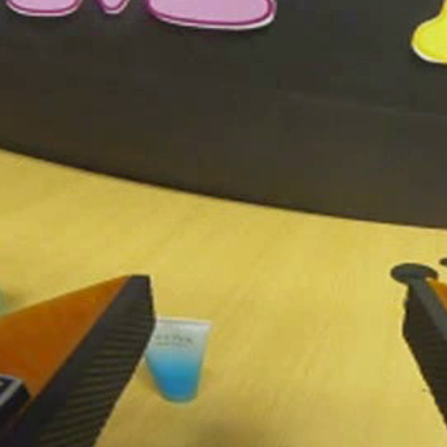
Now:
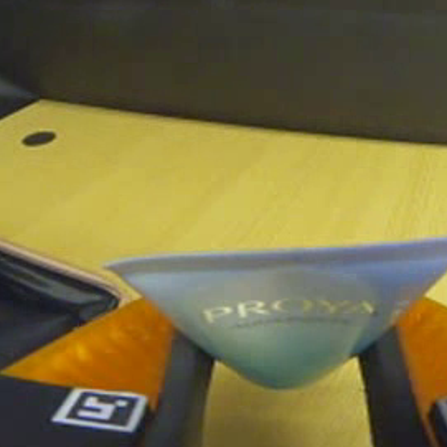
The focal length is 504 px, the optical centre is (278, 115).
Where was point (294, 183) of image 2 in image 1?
[69, 212]
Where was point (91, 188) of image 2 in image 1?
out of view
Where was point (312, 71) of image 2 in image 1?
[100, 120]
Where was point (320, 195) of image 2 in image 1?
[86, 223]
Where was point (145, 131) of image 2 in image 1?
out of view
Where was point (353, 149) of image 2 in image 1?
[131, 193]
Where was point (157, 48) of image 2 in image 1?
out of view
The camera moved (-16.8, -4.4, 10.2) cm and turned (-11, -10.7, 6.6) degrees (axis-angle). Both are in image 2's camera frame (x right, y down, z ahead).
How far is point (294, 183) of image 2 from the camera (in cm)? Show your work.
In image 1: (69, 212)
Lens distortion: too large to triangulate
Depth by eye ≈ 58.8 cm
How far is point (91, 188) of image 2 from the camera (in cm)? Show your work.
In image 1: out of view, so can't triangulate
Depth by eye ≈ 60.7 cm
